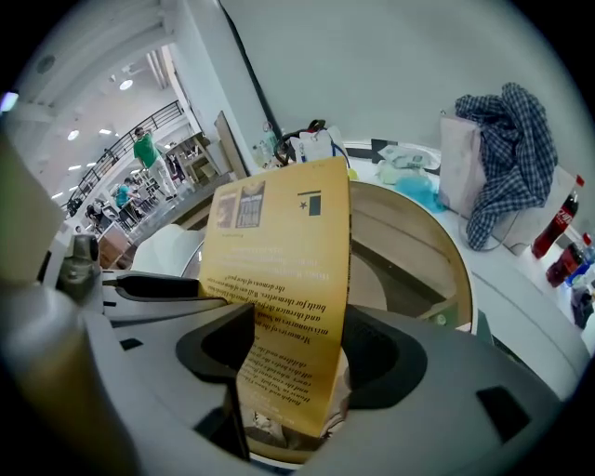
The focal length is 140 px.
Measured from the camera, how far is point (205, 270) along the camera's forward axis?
0.123 meters

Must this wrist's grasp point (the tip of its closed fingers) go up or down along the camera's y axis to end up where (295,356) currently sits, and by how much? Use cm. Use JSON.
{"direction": "down", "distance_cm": 3.3}

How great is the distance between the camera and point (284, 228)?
0.103m

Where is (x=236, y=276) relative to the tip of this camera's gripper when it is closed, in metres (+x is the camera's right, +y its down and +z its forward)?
(-0.043, -0.019, 0.004)

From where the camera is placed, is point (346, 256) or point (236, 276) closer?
point (346, 256)

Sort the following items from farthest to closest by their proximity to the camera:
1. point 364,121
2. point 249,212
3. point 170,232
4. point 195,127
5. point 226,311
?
point 195,127 > point 170,232 > point 364,121 > point 249,212 > point 226,311

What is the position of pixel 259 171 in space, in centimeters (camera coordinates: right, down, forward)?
(-30.8, -54.0, 110.3)

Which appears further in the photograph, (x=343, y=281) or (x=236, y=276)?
(x=236, y=276)

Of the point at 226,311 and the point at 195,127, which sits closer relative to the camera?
the point at 226,311

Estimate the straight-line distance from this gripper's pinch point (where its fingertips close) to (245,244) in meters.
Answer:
0.058

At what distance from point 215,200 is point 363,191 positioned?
1.297ft

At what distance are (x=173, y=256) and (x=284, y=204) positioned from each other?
741 mm

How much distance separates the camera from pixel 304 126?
2.448 ft

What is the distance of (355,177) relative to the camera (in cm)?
47.8

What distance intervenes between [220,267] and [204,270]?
0.97 inches

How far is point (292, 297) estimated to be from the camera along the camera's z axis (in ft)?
0.307

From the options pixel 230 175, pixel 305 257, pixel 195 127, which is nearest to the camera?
pixel 305 257

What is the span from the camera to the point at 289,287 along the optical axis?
95mm

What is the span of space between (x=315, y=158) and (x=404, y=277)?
24.35 inches

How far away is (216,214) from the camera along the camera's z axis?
5.10 inches

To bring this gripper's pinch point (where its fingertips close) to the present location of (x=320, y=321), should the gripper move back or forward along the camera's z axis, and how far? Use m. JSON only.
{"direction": "back", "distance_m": 0.024}

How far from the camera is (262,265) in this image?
0.104 m

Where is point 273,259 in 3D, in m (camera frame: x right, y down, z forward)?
(-0.017, 0.018, 0.102)

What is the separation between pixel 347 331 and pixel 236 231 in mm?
113

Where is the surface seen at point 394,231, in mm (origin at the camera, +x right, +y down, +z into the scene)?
(336, -17, 428)

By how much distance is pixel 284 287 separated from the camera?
9.6 centimetres

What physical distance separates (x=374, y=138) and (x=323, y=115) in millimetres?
304
